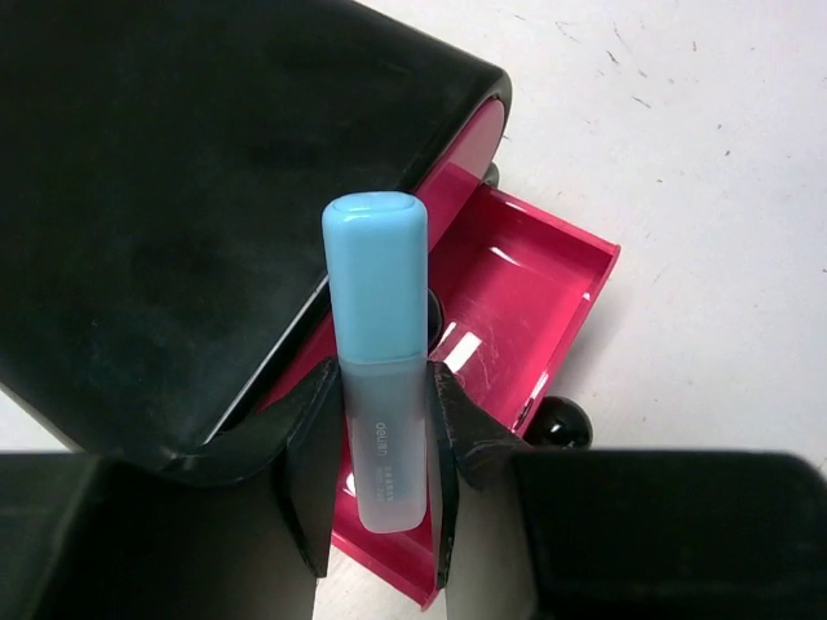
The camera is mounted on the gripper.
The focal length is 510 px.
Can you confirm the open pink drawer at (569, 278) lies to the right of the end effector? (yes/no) Yes
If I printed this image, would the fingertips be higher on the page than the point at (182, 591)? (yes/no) Yes
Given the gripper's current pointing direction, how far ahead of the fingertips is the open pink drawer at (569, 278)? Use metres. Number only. 0.09
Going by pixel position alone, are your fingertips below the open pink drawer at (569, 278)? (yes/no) Yes
